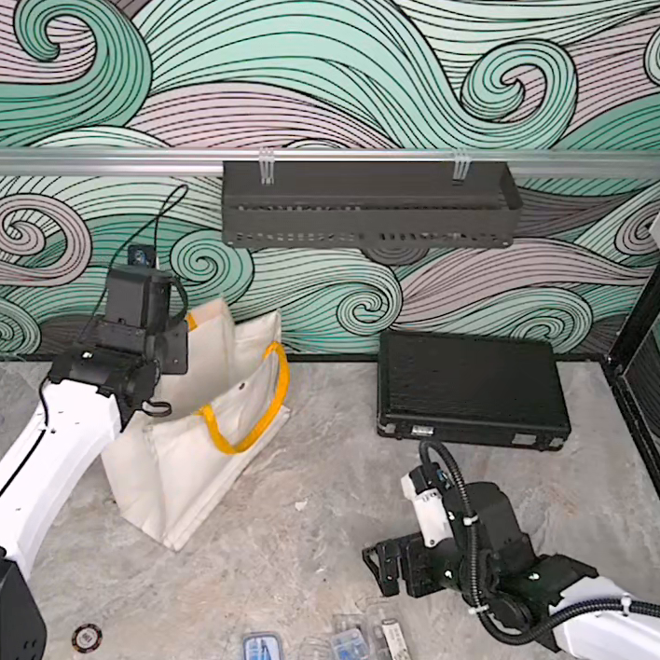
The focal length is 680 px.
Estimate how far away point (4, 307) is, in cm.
120.2
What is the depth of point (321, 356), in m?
1.264
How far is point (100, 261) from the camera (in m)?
1.124
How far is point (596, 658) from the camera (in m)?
0.577
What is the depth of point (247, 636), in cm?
89.6
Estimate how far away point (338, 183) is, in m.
0.972
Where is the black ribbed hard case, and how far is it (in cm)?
(420, 374), 114.3 cm
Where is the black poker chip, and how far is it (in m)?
(88, 638), 0.901 m
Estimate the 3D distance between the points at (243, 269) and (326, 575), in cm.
52.2
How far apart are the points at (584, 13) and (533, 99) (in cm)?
10.9
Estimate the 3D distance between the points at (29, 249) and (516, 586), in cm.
89.2
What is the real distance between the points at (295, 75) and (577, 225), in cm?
51.3
